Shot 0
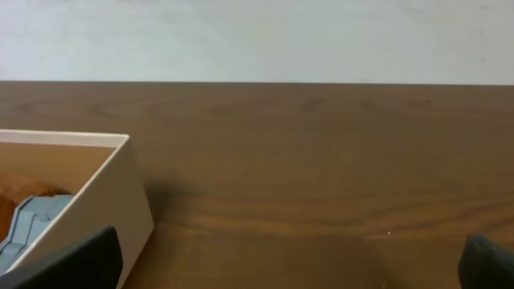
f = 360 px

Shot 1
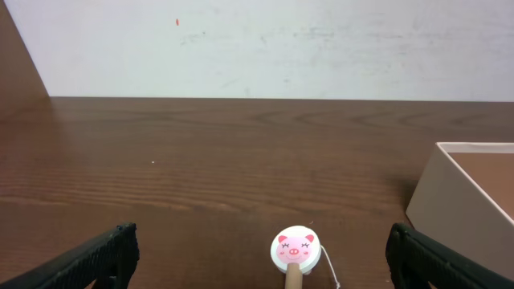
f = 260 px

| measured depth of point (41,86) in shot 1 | 24 inches. |
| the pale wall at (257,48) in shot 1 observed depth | 21 inches. |
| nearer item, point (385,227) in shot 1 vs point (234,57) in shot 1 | Point (385,227) in shot 1. |
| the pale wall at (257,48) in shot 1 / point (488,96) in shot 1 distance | 20 inches. |
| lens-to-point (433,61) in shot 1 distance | 21 inches. |
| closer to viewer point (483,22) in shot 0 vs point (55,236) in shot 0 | Point (55,236) in shot 0. |
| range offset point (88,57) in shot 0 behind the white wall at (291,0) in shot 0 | 4 inches. |
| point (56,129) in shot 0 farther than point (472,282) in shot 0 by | 17 inches. |
